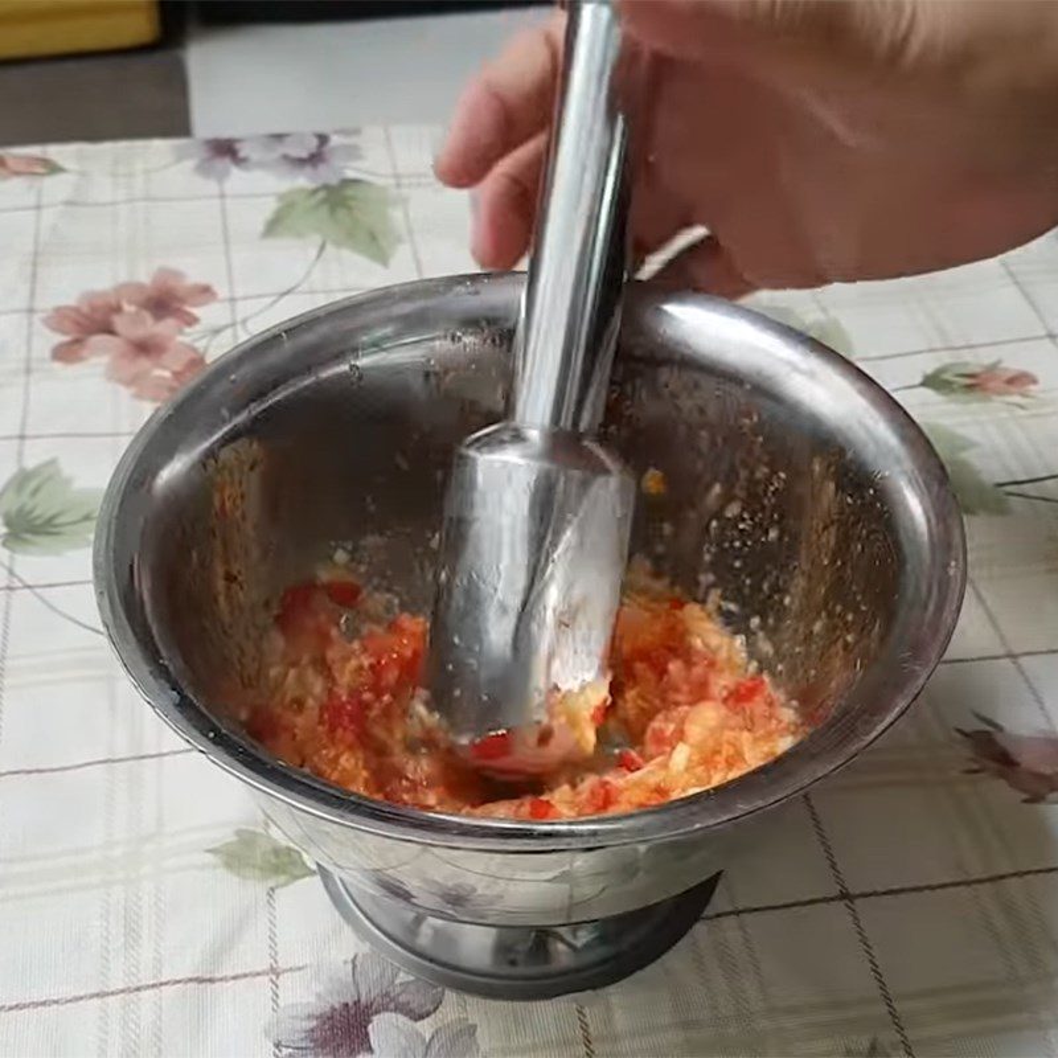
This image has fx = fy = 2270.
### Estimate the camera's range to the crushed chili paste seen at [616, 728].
0.394 m.

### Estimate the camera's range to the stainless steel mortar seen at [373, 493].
0.405 m.

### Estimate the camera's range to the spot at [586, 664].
0.378 m.

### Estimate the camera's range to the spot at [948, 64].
0.357 m.

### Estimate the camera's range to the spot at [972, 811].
0.387 m.

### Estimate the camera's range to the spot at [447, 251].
0.498 m.

